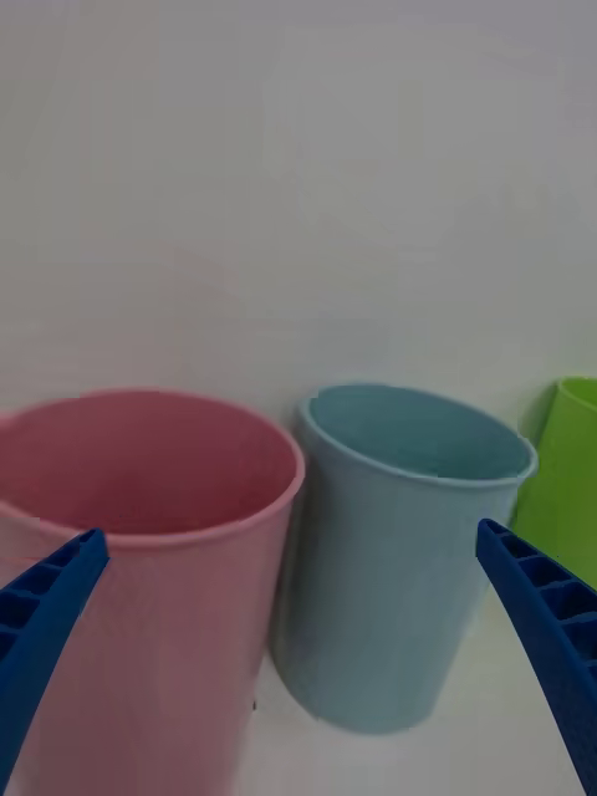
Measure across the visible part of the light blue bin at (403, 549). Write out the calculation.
Real span: about 26.8 cm
Edge pixels: (302, 706), (435, 396)
Span in the image = sqrt((435 - 302)^2 + (706 - 396)^2) = 337 px
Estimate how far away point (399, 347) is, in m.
0.422
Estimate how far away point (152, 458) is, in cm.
34.3
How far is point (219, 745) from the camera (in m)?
0.277
